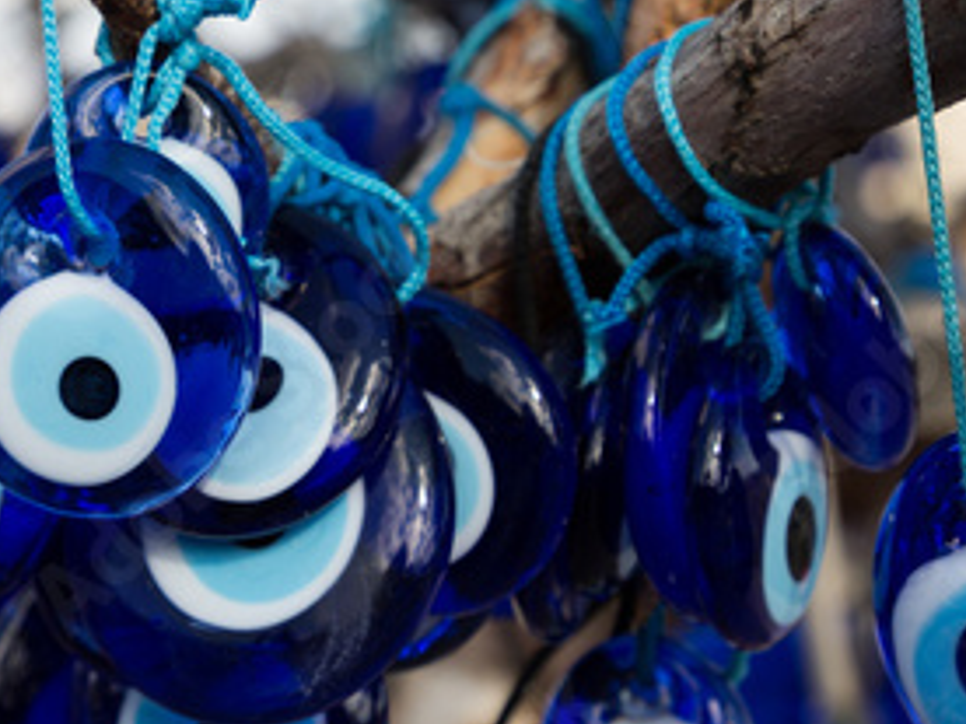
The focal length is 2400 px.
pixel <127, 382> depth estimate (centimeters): 38
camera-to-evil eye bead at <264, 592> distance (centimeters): 42
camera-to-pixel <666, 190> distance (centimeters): 45
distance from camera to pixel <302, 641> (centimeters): 42
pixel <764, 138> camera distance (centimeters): 43
